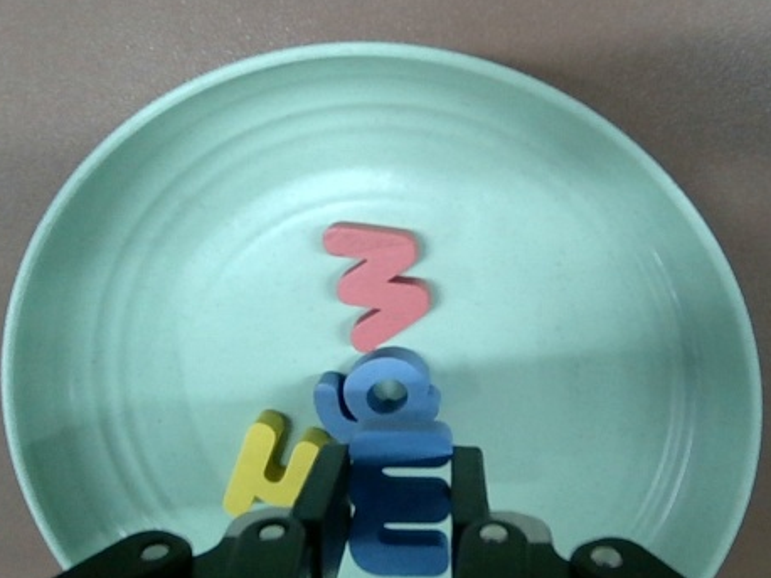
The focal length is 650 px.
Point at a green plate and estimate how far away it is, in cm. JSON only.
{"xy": [586, 342], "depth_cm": 18.5}
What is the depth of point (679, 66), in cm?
17.2
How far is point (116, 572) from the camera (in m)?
0.10
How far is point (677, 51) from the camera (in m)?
0.17
